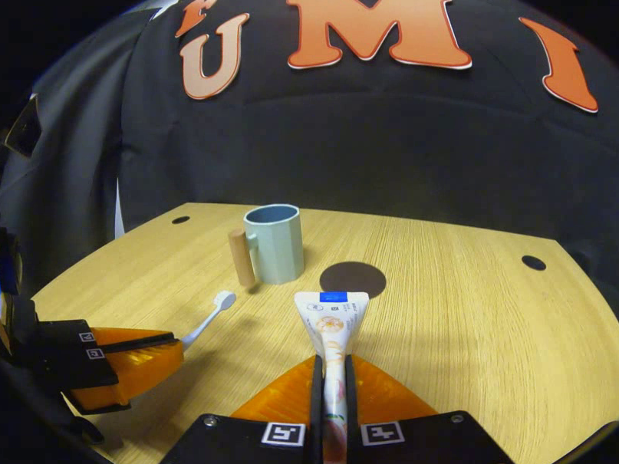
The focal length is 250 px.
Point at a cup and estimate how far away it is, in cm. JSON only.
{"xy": [264, 244], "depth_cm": 29.2}
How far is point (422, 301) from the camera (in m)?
0.28
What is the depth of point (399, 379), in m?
0.19
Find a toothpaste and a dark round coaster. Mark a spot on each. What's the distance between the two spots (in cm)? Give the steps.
Toothpaste: pixel (332, 309), depth ~ 15.8 cm
Dark round coaster: pixel (346, 277), depth ~ 33.5 cm
Difference in the image plane ~ 2.1 cm
Depth difference = 33.5 - 15.8 = 17.7 cm
Total distance = sqrt(difference in the image plane**2 + depth difference**2) = sqrt(2.1**2 + 17.7**2) = 17.8 cm
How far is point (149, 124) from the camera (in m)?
0.52
